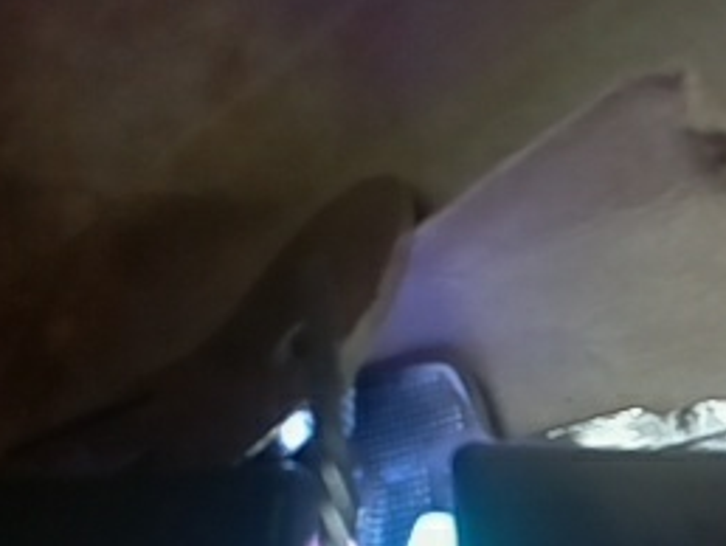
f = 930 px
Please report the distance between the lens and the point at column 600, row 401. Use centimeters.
It's roughly 7.4 centimeters from the lens.
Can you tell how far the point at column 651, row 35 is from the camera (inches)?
Around 3.1 inches.
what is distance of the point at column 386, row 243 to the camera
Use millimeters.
Its depth is about 81 millimeters.
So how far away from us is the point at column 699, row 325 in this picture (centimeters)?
I'd estimate 7.3 centimeters.
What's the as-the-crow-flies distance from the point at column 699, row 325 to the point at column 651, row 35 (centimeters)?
Approximately 2.6 centimeters.
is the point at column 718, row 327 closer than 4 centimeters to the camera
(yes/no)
no
